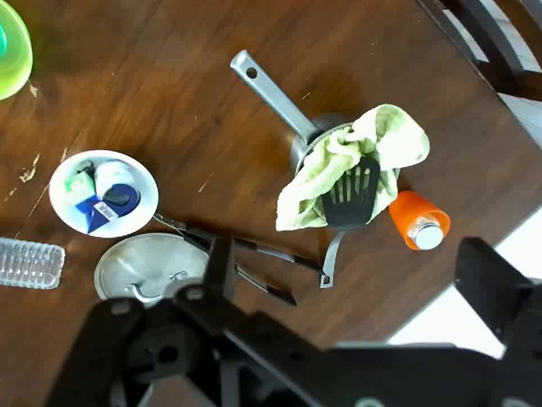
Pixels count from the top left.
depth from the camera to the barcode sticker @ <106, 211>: 0.539 m
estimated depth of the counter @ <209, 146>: 0.595 m
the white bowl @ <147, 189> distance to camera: 0.577 m
